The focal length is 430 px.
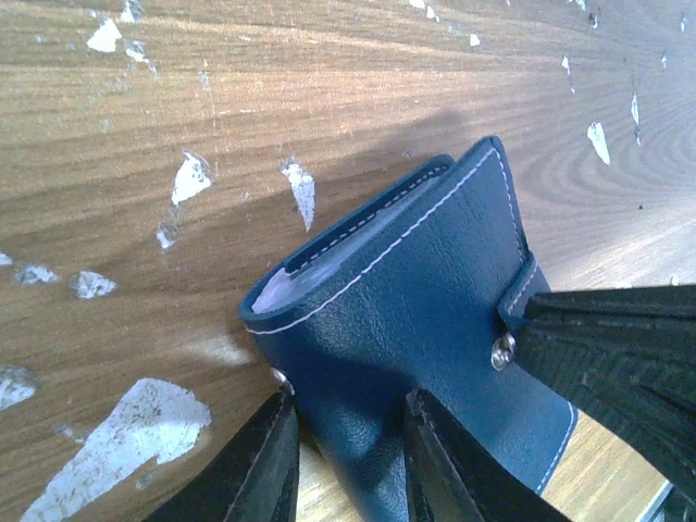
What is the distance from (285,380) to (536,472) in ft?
0.288

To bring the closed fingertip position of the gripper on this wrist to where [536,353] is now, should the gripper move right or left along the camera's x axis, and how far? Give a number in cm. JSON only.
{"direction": "right", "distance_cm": 4.4}

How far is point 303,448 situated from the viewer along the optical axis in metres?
0.102

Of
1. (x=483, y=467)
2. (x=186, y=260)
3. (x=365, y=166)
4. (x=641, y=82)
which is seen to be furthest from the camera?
(x=641, y=82)

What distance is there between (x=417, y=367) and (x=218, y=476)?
0.159 feet

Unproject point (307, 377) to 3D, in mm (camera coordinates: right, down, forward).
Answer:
(-7, 21, 81)

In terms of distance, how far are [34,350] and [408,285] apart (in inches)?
2.67

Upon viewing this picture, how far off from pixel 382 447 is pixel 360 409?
0.012 metres

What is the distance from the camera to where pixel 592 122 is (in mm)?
163

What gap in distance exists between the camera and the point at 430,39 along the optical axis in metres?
0.111

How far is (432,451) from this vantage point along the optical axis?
68 millimetres

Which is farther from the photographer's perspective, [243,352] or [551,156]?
[551,156]

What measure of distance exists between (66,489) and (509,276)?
0.106 m

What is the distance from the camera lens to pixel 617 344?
8.4cm

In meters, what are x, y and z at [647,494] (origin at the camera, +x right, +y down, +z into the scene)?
(0.172, 0.131, 0.241)

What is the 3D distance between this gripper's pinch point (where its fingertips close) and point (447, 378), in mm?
25

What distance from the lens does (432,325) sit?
95 mm

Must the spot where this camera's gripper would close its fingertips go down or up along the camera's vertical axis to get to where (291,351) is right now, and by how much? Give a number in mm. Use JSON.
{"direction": "up", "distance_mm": 18}

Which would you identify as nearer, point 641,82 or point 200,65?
point 200,65

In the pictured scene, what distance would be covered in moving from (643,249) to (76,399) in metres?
0.231

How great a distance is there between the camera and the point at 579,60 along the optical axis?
15.4 cm

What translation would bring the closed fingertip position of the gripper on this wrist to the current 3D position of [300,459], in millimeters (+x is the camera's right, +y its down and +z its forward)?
(-12, 12, 6)

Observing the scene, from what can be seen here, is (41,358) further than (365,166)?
No

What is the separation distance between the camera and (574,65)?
0.500ft

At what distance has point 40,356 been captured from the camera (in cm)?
7.0

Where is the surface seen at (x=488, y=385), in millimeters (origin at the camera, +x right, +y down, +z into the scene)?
(37, 31, 110)

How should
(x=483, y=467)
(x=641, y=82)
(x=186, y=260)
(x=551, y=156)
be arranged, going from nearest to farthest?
1. (x=483, y=467)
2. (x=186, y=260)
3. (x=551, y=156)
4. (x=641, y=82)
